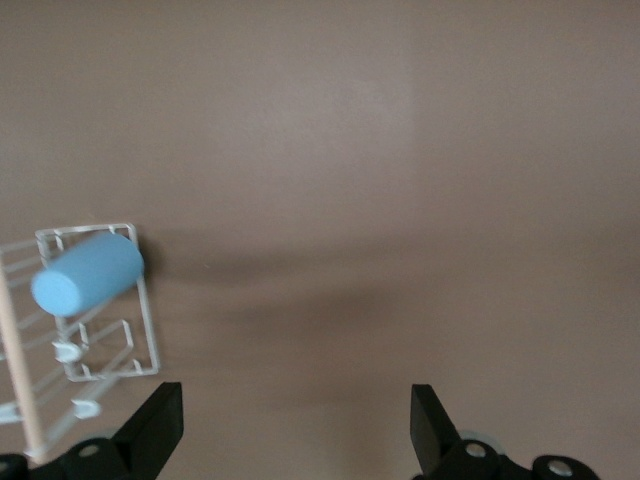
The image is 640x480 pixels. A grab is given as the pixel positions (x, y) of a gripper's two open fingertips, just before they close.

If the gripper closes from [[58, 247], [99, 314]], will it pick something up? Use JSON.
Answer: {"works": true}

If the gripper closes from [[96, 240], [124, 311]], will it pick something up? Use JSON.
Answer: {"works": false, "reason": "misses"}

